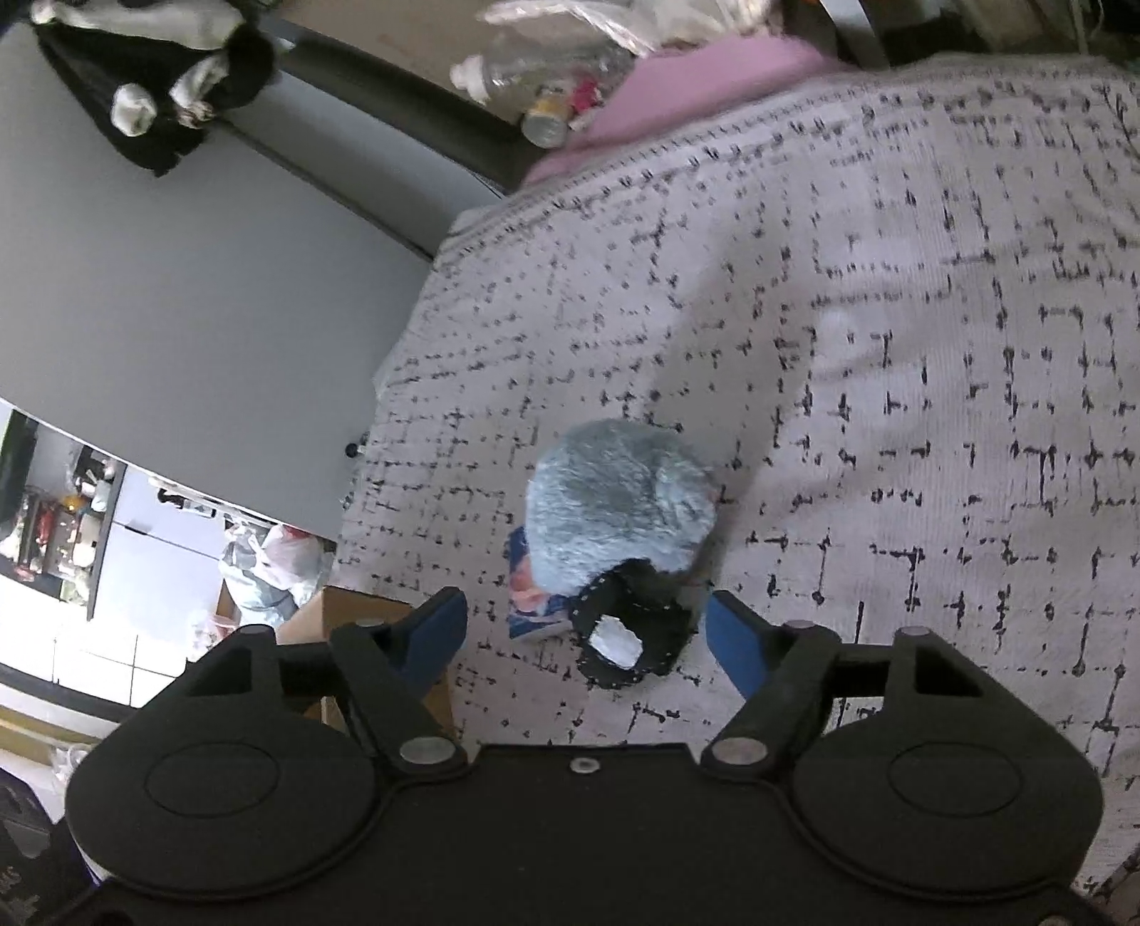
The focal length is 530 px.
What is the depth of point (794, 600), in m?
0.200
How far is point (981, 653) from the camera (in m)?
0.145
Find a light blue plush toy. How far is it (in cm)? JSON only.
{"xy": [615, 493], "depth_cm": 21.5}
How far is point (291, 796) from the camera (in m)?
0.043
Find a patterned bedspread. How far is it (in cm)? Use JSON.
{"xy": [876, 290], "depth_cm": 22.2}
